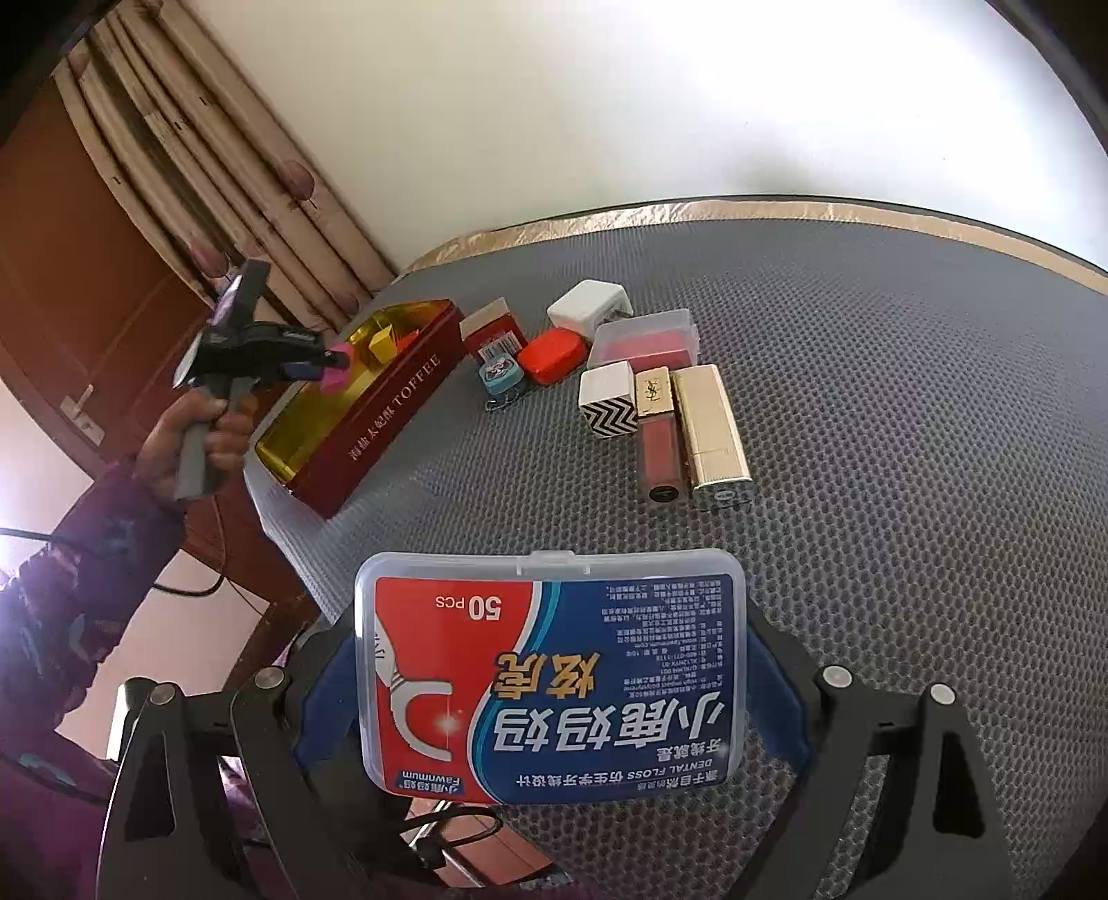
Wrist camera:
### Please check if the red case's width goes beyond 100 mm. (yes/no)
No

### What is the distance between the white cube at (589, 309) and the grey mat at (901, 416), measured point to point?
Approx. 230 mm

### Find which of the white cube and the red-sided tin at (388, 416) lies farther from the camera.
The red-sided tin

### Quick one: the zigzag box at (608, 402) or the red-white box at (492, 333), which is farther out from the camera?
The red-white box

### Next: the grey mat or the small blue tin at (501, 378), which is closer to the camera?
The grey mat

